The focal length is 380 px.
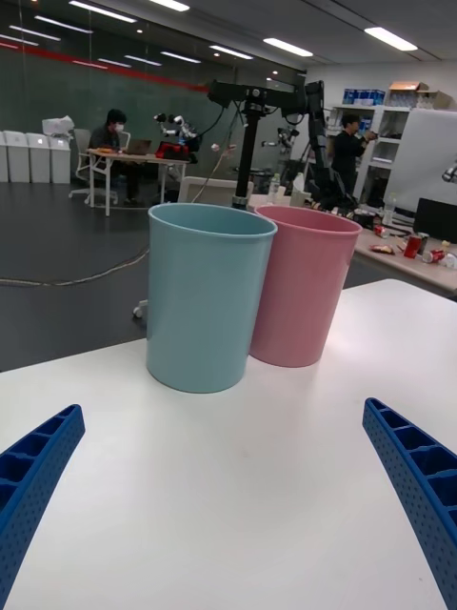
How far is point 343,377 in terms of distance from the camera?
0.583 m

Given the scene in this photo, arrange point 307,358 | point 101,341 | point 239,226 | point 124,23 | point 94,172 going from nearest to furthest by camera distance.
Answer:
point 239,226
point 307,358
point 101,341
point 94,172
point 124,23

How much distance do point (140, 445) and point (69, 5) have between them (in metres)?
7.331

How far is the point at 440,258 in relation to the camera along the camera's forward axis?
172.5 centimetres

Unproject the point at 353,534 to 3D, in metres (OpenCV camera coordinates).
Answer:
(0.117, 0.208, 0.339)

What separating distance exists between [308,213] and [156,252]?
0.311 m

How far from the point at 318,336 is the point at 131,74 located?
7.137 meters

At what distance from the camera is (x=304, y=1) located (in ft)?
16.197

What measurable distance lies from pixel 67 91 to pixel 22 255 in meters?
4.042

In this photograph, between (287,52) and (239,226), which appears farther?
(287,52)

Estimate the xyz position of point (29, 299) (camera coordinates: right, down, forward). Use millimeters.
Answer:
(-1342, -48, 2525)

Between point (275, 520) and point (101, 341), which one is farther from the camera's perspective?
point (101, 341)

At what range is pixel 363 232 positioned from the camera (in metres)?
2.159

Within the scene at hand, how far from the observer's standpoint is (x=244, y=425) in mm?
456

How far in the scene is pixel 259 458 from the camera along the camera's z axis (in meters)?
0.409

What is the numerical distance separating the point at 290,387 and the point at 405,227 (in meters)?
2.321

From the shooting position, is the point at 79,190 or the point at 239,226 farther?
the point at 79,190

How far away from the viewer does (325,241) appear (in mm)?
499

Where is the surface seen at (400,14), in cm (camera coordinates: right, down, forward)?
(229.7, -385.0, 487.9)

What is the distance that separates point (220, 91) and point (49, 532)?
972mm

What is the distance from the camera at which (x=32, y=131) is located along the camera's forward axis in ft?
19.088

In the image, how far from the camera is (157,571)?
29.1 centimetres

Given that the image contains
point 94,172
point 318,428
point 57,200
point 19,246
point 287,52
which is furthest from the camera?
point 287,52
